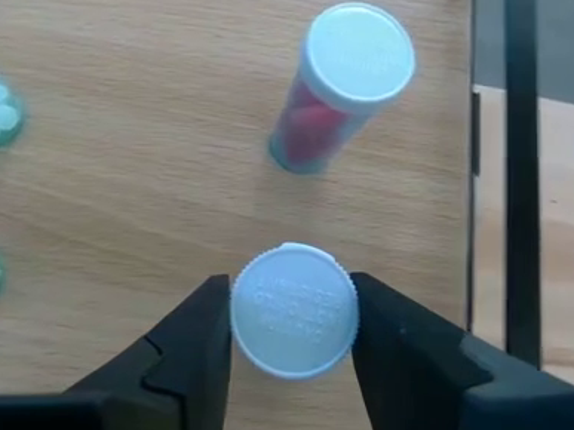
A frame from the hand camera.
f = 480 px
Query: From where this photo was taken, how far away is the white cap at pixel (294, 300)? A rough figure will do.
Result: Somewhere near 0.10 metres.
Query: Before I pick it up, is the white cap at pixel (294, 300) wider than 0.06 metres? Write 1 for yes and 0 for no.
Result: 0
